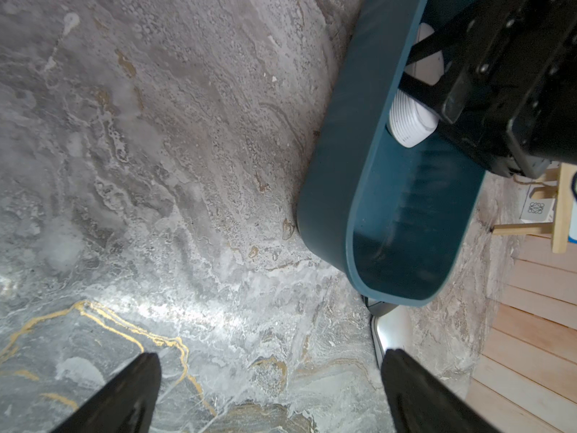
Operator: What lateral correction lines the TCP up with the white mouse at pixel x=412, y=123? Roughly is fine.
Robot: right 11 cm
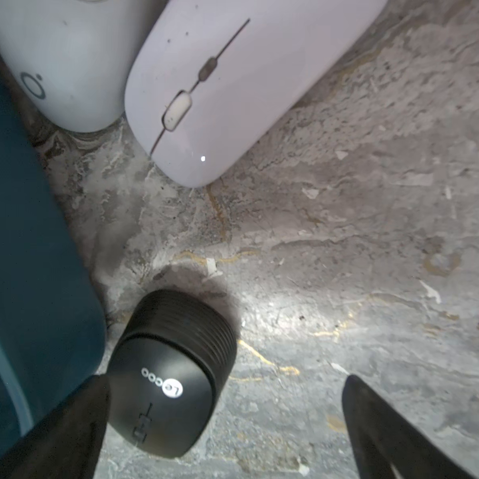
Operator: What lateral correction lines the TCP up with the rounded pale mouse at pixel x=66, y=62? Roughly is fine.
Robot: left 6 cm
